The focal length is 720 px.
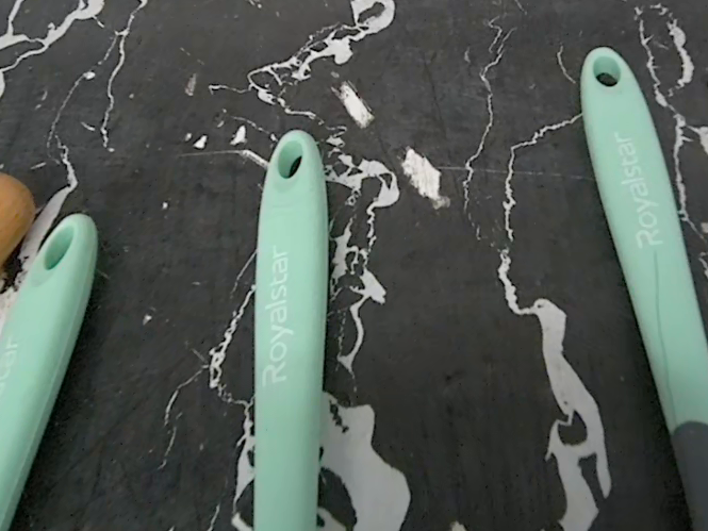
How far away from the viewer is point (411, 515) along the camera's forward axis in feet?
0.54

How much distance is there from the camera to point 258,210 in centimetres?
20.7

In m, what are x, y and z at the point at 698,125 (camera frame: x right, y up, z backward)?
(0.101, 0.038, -0.194)

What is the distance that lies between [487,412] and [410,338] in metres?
0.03

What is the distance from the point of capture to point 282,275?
0.594 feet

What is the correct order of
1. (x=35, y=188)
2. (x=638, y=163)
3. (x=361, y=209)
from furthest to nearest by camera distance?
(x=35, y=188) → (x=361, y=209) → (x=638, y=163)

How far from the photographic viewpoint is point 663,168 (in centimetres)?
17.8

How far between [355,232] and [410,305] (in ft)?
0.09

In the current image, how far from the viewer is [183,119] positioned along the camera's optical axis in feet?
0.75

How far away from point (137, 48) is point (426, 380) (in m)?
0.15

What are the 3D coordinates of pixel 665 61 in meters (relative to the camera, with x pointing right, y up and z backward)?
(0.098, 0.059, -0.207)

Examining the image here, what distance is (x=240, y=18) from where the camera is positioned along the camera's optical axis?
0.806ft

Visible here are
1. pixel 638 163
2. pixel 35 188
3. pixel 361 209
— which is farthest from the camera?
pixel 35 188

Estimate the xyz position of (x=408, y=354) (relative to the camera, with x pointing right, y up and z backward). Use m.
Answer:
(0.014, -0.019, -0.180)

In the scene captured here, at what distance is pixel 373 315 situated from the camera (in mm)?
186

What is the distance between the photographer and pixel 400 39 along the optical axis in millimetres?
229

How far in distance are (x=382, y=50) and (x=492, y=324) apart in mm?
96

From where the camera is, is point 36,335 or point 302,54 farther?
point 302,54

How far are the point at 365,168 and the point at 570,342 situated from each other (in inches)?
2.92

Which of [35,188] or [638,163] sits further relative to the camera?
[35,188]

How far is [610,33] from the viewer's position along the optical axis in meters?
0.22
